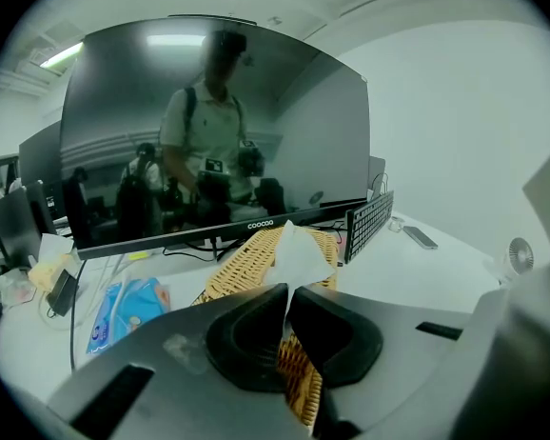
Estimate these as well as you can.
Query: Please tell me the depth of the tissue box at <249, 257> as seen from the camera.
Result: 7 in
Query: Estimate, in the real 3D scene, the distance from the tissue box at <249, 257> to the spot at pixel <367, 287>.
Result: 9 in
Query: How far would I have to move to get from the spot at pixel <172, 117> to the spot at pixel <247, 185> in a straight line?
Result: 5 in
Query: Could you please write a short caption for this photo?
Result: A gripper reaches for a white tissue on a cluttered white desk, in front of a dark, reflective screen.
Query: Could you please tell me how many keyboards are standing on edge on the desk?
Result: Just one.
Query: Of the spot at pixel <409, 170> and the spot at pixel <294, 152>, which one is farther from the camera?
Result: The spot at pixel <409, 170>
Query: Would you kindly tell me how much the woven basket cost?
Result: Sorry, the photo doesn't show its price.
